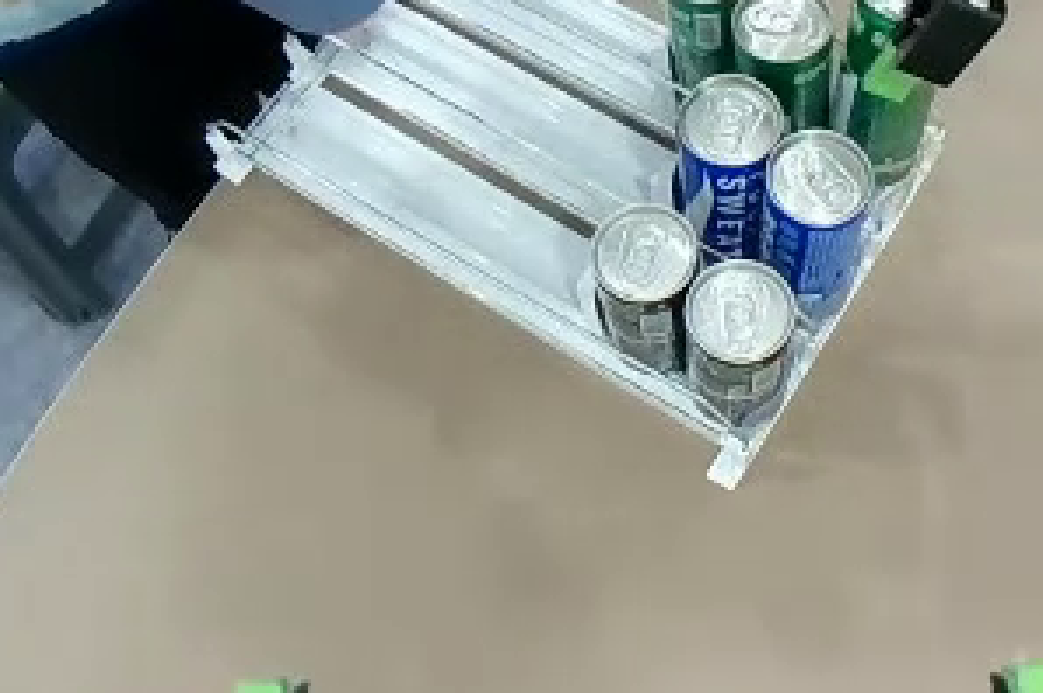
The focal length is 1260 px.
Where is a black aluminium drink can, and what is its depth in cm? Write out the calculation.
Position in the image: (645, 243)
Endpoints: (596, 287), (687, 287)
Span in pixels = 687 − 596 = 91 px
Real span ≈ 4.3 cm
Depth = focal length × real span ÷ span in pixels = 1260 × 4.3 ÷ 91 = 59.5 cm
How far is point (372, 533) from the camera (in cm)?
68.1
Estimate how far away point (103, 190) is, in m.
1.763
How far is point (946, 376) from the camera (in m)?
0.703
